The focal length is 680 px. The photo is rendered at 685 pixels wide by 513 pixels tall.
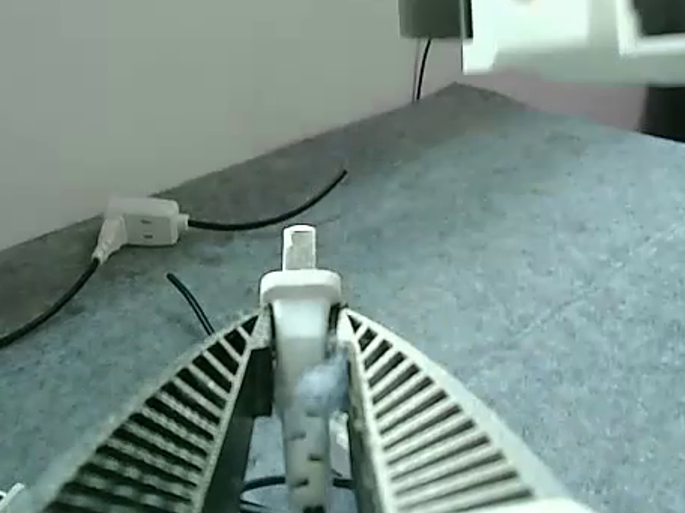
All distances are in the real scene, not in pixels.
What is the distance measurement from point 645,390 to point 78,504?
0.31m

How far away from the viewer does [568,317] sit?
388 mm

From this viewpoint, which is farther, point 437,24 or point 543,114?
point 543,114

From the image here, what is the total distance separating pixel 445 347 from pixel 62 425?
194 mm

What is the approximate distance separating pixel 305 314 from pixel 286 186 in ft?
1.34

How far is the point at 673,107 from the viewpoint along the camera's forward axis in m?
1.21

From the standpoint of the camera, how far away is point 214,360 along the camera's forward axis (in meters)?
0.11

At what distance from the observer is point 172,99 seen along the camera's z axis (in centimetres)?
50.1

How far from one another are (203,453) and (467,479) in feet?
0.12

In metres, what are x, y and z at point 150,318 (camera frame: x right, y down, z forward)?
(-0.110, 0.036, 0.387)

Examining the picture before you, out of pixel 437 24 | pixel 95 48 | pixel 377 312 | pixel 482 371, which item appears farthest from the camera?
pixel 95 48

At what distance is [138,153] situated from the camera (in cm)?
49.8

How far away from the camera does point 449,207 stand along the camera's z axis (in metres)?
0.50

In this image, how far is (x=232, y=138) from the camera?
1.819 ft

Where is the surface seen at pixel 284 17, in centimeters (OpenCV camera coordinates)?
(-4.7, -19.6, 54.8)

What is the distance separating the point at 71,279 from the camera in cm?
42.0

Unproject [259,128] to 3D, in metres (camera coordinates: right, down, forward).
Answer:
(-0.071, -0.109, 0.571)

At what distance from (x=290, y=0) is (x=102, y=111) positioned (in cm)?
18.4

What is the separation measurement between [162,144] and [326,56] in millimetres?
177

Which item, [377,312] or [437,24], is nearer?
[437,24]

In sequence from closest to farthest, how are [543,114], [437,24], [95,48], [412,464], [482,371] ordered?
[412,464]
[437,24]
[482,371]
[95,48]
[543,114]

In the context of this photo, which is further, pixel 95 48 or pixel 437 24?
pixel 95 48

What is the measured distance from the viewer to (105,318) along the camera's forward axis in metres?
0.39
